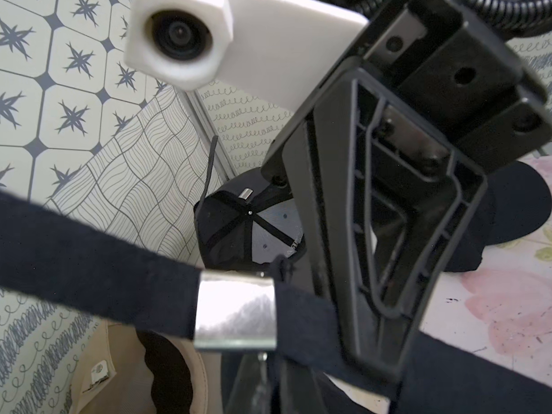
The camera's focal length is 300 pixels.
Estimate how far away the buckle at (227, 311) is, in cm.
7.1
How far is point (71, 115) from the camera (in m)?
0.441
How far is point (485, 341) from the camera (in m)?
0.345
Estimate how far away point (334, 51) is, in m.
0.122
